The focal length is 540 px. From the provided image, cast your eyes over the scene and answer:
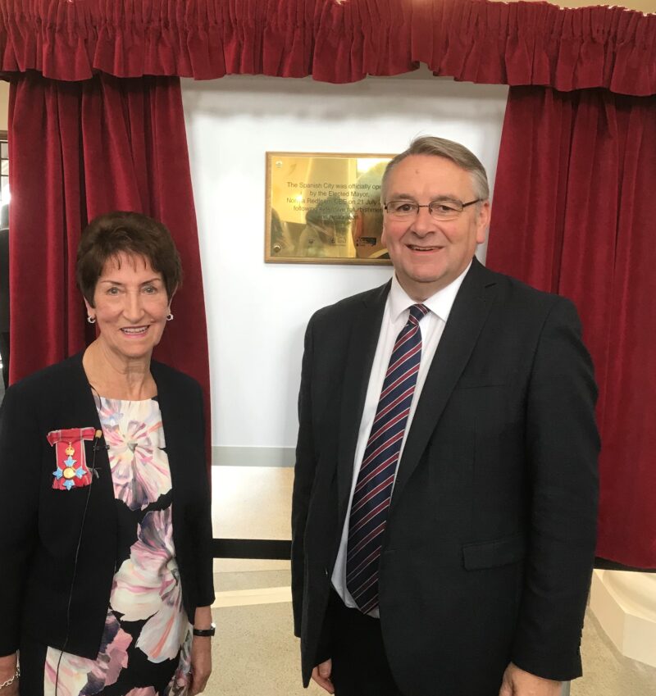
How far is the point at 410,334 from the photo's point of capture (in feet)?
3.70

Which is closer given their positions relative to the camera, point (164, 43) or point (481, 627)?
point (481, 627)

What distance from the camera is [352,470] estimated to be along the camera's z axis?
1124 millimetres

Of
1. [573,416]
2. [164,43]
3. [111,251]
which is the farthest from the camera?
[164,43]

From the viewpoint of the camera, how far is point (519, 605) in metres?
1.07

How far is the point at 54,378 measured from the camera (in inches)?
44.6

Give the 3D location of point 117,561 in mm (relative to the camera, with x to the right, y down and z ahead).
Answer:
(-435, 442, 1117)

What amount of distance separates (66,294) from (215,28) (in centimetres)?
87

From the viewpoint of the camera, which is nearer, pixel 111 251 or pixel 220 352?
pixel 111 251

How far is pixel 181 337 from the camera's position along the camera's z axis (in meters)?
1.66

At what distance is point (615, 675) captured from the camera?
2.09 m

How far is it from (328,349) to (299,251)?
1.73ft

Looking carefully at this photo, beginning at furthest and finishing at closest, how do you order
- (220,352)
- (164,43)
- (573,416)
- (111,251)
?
(220,352)
(164,43)
(111,251)
(573,416)

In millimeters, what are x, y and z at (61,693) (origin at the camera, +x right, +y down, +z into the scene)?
(-554, 716, 1121)

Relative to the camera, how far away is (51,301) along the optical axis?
1.61 m

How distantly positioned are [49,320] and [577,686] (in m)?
2.30

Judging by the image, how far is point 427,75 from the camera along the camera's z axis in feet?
5.32

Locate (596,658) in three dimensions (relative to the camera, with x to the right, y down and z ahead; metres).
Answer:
(1.07, 1.24, 2.16)

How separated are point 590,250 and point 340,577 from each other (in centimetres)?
118

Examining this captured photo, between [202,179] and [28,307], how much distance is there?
65cm

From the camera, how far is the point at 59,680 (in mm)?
1121

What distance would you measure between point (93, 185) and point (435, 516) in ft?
4.30

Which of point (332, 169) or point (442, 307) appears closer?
point (442, 307)
